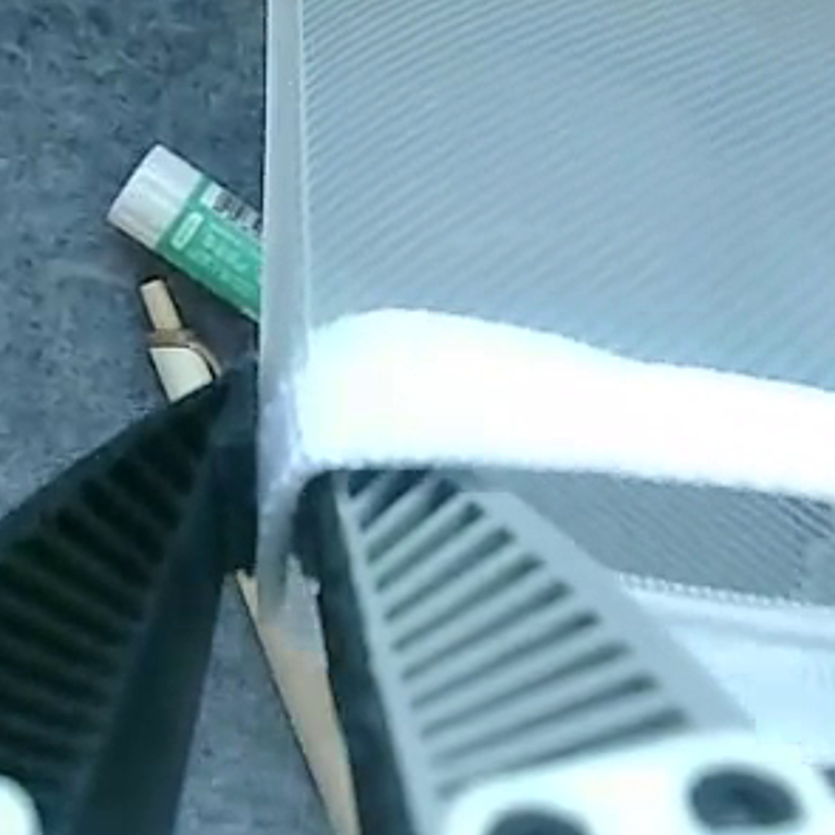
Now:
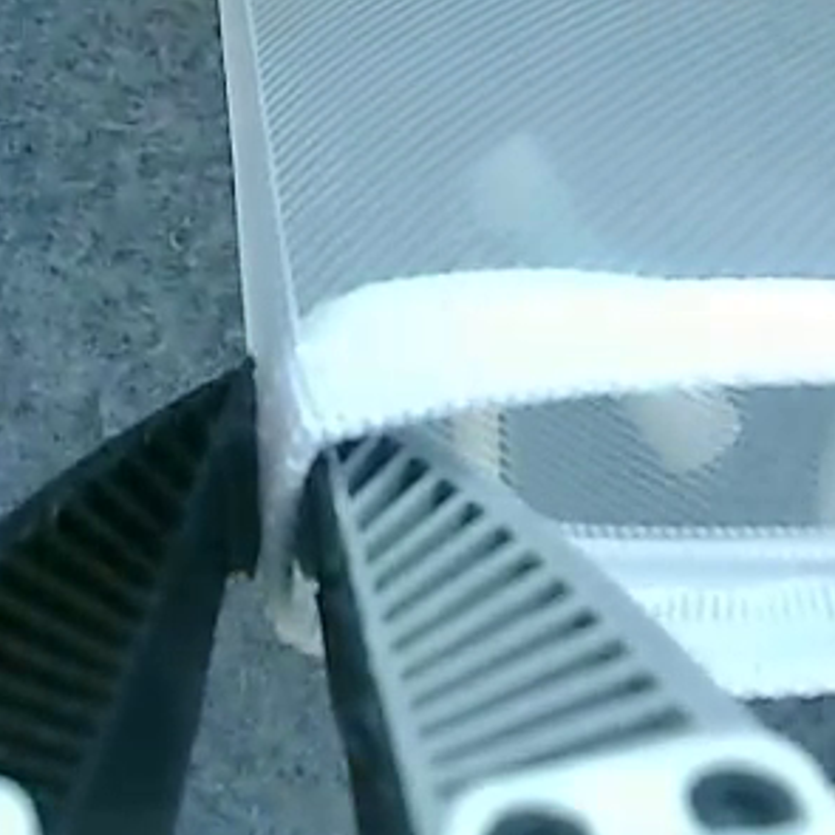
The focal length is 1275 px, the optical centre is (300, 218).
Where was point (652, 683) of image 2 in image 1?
on the gripper
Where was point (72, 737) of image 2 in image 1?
on the gripper
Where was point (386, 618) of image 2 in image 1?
on the gripper
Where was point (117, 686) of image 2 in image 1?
on the gripper
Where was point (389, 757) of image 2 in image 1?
on the gripper
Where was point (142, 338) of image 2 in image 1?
out of view
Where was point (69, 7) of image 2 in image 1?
out of view
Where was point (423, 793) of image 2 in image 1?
on the gripper
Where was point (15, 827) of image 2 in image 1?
on the gripper
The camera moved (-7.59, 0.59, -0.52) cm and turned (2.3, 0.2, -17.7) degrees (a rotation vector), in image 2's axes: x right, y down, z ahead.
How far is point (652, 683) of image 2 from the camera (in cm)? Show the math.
Same point in image 1: it moves with the camera, so can't triangulate
Depth by eye: about 8.4 cm
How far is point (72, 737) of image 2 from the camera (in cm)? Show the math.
Same point in image 1: it moves with the camera, so can't triangulate
Depth by eye: about 8.5 cm
